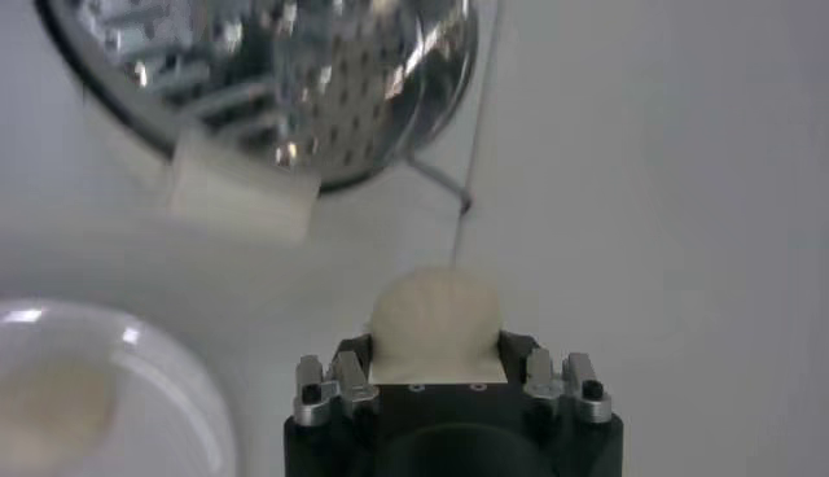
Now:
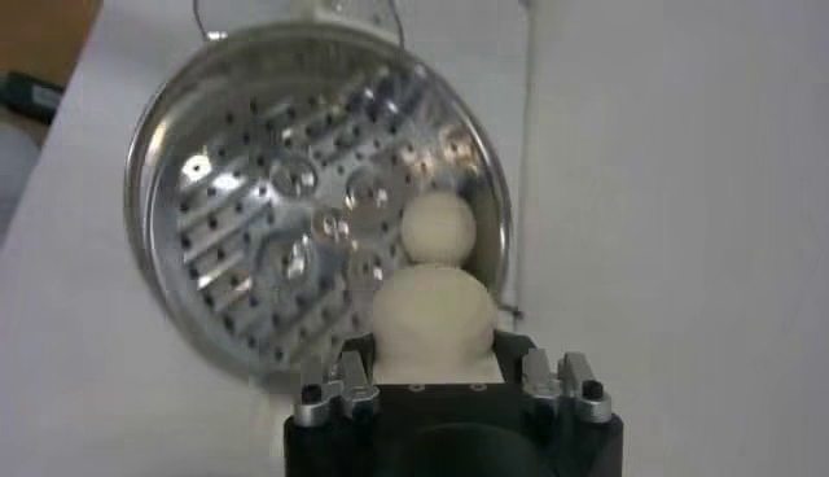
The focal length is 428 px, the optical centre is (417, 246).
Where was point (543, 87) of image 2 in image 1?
out of view
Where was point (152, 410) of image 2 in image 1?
[25, 218]
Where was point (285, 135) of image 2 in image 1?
out of view
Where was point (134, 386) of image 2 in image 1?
[2, 186]
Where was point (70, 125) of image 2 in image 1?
out of view
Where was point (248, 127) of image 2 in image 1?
out of view
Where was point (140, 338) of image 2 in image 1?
[17, 132]
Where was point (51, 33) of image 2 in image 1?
out of view
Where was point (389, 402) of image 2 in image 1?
on the gripper
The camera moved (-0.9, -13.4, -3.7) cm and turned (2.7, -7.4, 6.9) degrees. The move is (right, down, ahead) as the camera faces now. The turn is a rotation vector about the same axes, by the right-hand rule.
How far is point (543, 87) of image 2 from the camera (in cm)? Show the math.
Same point in image 1: out of view, so can't triangulate
Depth by eye: about 71.6 cm
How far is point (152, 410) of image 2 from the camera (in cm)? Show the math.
Same point in image 1: (25, 218)
Lens distortion: small
Corrected for the turn = (25, 218) rotated by (-2.7, 7.4, -6.9) degrees = (117, 279)
Shift in y = 279 - 410 = -131 px
Pixels from centre = 279 - 246 = 33 px
Depth = (focal length * move down - pixels from centre * move ahead) / shift = (428 * (-13.4) - 33 * (-3.7)) / (-131) = (-5735.2 - (-122.1)) / (-131) = -5613.1 / (-131) = 42.8 cm
